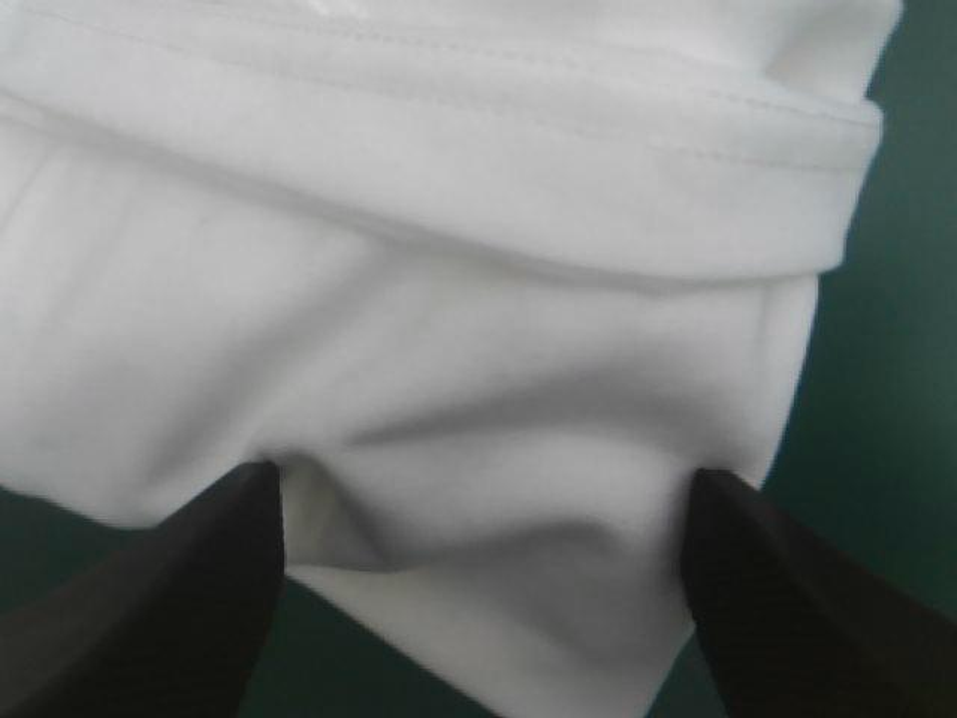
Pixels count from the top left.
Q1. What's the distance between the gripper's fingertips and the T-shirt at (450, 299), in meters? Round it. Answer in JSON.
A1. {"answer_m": 0.04}

